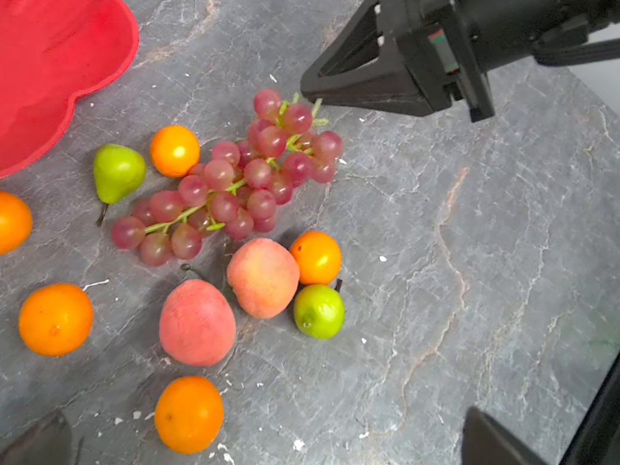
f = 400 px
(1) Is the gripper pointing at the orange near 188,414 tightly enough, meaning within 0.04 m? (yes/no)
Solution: no
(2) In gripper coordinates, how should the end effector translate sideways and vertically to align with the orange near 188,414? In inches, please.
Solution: 1.4 in to the left, 3.2 in down.
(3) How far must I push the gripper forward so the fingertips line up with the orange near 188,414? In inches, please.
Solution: Roughly 2.6 in.
